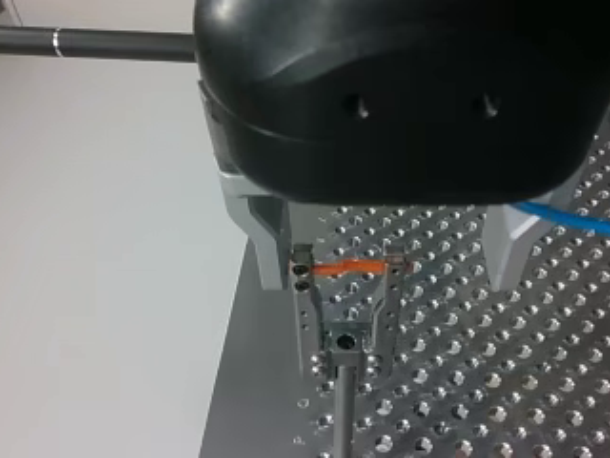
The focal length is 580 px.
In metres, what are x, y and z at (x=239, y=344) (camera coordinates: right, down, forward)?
(-0.038, 0.067, 0.336)

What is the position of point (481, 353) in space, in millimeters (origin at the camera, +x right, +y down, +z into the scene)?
(101, 71, 323)

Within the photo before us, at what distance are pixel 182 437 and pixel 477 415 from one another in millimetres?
573

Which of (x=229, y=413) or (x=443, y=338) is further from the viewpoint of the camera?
(x=443, y=338)

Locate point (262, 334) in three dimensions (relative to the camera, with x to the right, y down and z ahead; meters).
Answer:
(-0.025, 0.062, 0.339)

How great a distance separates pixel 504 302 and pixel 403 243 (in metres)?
0.077

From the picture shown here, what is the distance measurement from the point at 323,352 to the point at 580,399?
188 millimetres

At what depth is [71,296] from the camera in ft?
3.213

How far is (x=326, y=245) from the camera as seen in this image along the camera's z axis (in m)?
0.388

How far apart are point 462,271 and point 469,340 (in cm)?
5.2

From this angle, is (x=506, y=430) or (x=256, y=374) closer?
(x=506, y=430)

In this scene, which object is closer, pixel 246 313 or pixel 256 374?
pixel 256 374

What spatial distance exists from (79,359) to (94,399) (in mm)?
89

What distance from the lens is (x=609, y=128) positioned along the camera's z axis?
18.43 inches

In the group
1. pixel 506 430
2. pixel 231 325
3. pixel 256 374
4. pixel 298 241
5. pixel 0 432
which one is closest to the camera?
pixel 506 430

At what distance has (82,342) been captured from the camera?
2.965ft

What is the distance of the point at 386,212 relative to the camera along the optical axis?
16.03 inches

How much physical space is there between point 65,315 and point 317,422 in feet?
2.481

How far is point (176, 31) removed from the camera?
6.014 ft

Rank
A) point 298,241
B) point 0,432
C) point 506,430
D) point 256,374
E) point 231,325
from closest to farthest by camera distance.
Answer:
point 506,430 < point 256,374 < point 231,325 < point 298,241 < point 0,432

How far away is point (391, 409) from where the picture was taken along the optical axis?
303 mm

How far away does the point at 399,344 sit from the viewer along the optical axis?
331 mm

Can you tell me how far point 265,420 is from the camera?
0.302m
